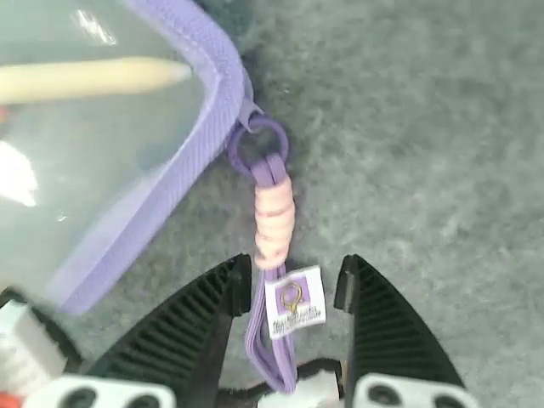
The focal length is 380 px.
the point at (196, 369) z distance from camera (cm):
8.5
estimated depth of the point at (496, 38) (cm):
13.2
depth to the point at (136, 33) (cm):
12.7
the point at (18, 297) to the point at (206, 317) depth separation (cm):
8.9
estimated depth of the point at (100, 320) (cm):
20.0
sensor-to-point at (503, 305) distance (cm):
20.6
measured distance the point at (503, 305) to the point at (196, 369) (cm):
18.5
